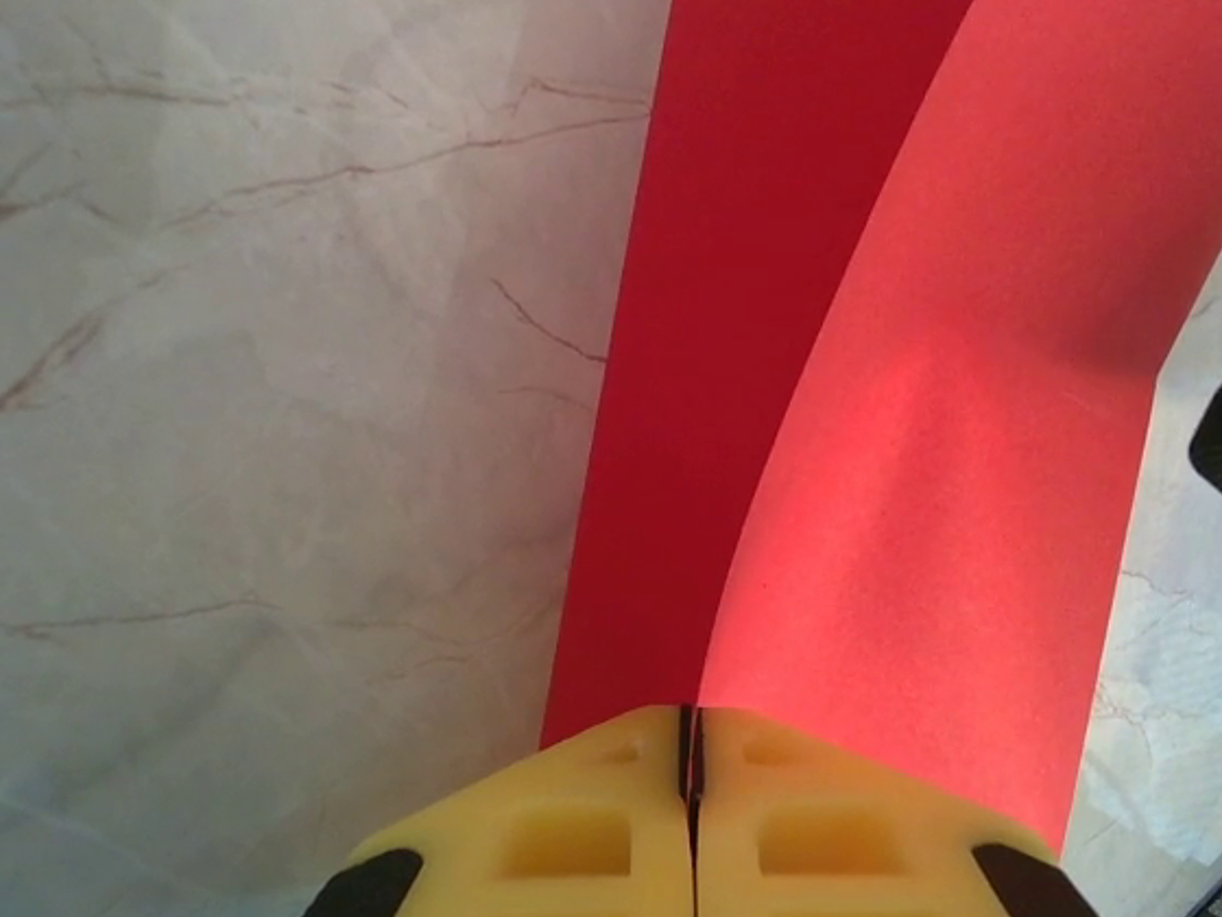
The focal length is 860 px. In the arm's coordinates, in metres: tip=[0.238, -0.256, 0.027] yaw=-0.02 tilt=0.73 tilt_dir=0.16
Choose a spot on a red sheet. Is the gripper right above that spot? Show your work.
Red sheet: pixel (924, 579)
Where the gripper would land: (638, 713)
Offset right in the picture: about 0.052 m
Offset up in the picture: about 0.000 m
Picture right, in the arm's axes = (cos(yaw), sin(yaw)) = (cos(-0.02), sin(-0.02)) = (1.000, -0.020)
Picture up, in the arm's axes = (-sin(yaw), cos(yaw)) = (0.020, 1.000)
Move = offset right * picture right + offset up * picture up = 0.052 * (1.000, -0.020) + 0.000 * (0.020, 1.000) = (0.052, -0.001) m
New position = tip + move = (0.238, -0.256) + (0.052, -0.001) = (0.290, -0.257) m
Distance to move = sqrt(0.052^2 + (-0.001)^2) = 0.052 m
Lined up (within 0.02 m)? 0.052 >= 0.02, so no
